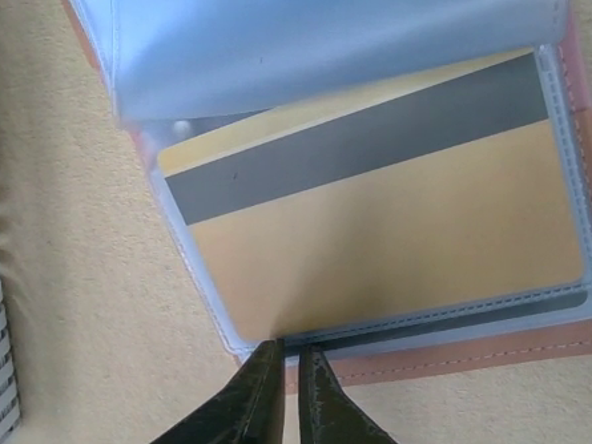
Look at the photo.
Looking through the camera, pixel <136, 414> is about 189 millimeters away.
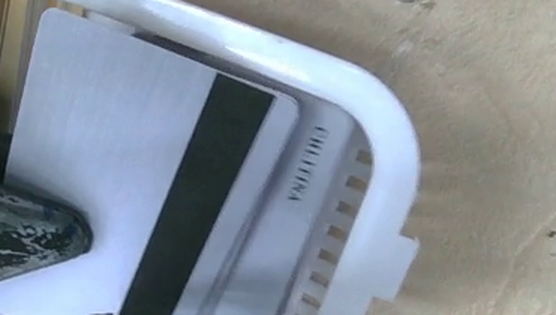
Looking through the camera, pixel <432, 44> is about 162 millimeters away.
